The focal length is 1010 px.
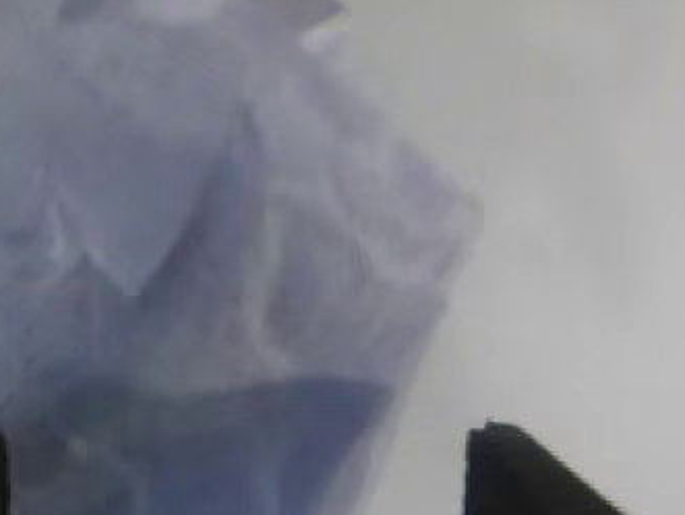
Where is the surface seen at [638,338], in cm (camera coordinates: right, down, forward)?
(6.3, 1.7, 23.0)

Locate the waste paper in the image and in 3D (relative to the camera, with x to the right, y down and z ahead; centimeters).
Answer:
(176, 327), at (-1.9, 0.8, 11.7)

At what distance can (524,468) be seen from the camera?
0.352 feet

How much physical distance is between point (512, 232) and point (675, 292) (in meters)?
0.04

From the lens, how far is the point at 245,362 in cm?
12.1

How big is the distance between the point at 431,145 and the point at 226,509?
108 millimetres

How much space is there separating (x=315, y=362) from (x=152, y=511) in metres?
0.03

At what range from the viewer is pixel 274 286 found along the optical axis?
118 millimetres

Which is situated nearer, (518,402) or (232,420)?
(232,420)

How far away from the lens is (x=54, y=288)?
11.6cm

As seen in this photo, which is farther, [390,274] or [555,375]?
[555,375]

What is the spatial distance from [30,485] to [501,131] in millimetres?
135

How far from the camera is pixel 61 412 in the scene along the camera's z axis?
0.12 metres

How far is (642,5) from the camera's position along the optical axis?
0.795ft

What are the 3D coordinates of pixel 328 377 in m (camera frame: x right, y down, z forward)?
(-0.002, 0.015, 0.128)

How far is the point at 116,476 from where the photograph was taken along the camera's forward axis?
124 mm

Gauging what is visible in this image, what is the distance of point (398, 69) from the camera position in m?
0.21
